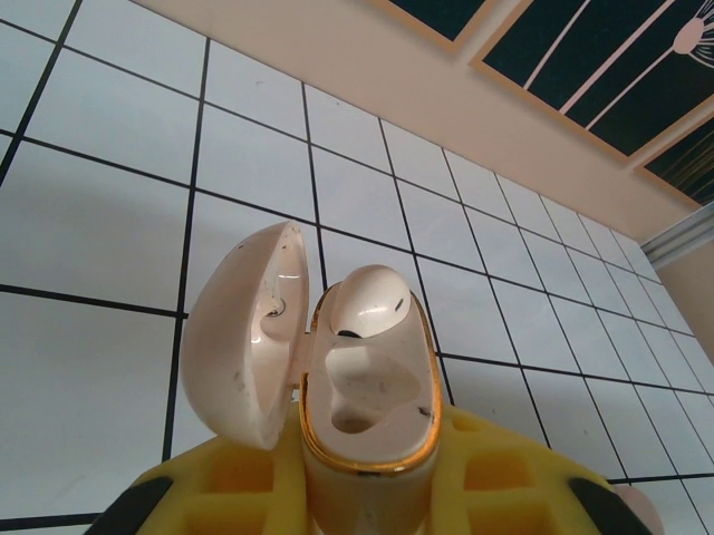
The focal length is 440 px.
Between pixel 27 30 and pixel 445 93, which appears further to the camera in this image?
pixel 445 93

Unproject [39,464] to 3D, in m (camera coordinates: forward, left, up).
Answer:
(0.180, 0.130, -0.080)

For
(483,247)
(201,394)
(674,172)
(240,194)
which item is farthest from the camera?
(674,172)

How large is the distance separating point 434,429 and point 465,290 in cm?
36.6

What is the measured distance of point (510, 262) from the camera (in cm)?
49.9

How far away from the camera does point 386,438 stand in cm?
6.3

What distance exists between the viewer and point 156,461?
0.204 m

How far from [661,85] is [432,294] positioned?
42.0 cm

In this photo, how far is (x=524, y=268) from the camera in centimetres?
51.1

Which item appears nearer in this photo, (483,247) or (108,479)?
(108,479)

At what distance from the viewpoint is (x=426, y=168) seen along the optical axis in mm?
512

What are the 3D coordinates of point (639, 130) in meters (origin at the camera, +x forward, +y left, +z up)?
(0.592, -0.386, 0.188)

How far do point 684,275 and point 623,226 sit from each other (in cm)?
15.3

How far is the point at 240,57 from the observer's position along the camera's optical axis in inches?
16.76

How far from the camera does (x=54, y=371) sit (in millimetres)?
201

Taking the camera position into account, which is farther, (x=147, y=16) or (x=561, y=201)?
(x=561, y=201)

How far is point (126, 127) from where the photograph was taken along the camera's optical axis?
30.3cm

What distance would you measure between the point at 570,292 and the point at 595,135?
0.725 feet

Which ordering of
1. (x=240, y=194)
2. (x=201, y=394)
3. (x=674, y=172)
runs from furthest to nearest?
(x=674, y=172), (x=240, y=194), (x=201, y=394)

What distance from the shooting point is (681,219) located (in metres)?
0.783

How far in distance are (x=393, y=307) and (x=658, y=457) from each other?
1.653 feet

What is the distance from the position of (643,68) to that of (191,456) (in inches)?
24.81

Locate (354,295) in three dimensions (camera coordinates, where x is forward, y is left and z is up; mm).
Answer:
(88, 0, -5)
